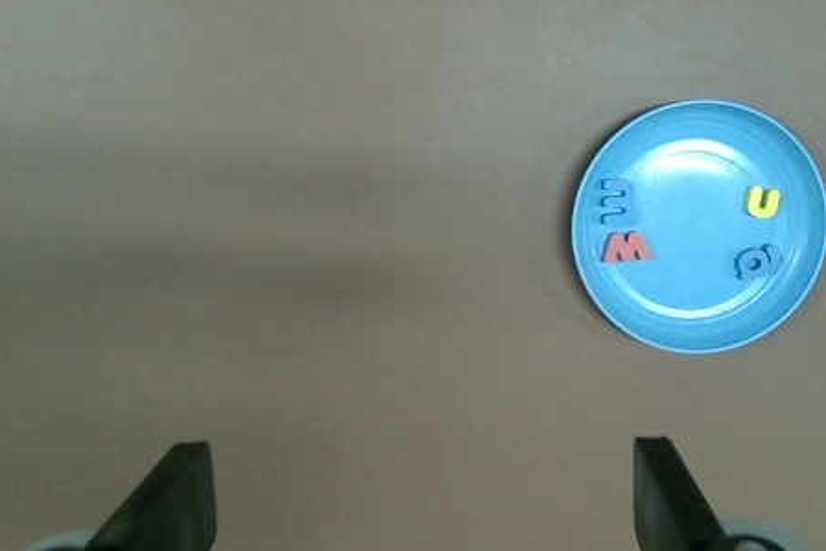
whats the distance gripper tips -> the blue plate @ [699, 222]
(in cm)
About 44 cm.

